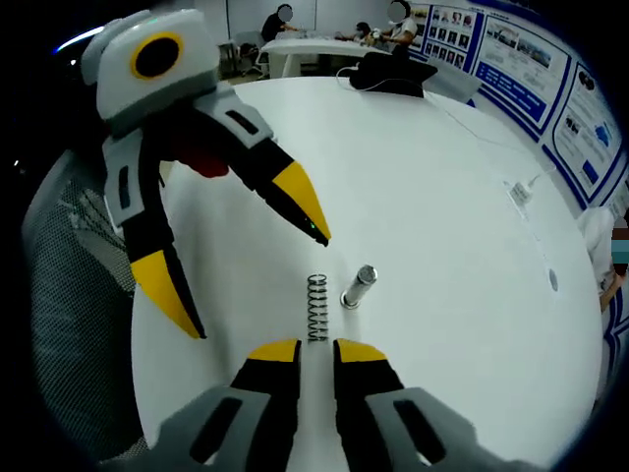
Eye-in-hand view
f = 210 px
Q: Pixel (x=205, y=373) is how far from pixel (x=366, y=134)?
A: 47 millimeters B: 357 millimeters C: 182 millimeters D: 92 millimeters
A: B: 357 millimeters
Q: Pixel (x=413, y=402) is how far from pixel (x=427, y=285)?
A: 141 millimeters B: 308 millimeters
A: A: 141 millimeters
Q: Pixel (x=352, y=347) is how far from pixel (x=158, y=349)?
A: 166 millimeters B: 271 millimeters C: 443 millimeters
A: A: 166 millimeters
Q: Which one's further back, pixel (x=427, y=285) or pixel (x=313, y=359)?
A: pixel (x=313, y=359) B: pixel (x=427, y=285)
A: B: pixel (x=427, y=285)
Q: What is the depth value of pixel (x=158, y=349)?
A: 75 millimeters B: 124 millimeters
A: B: 124 millimeters
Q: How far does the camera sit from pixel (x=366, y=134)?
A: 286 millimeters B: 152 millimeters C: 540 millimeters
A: A: 286 millimeters
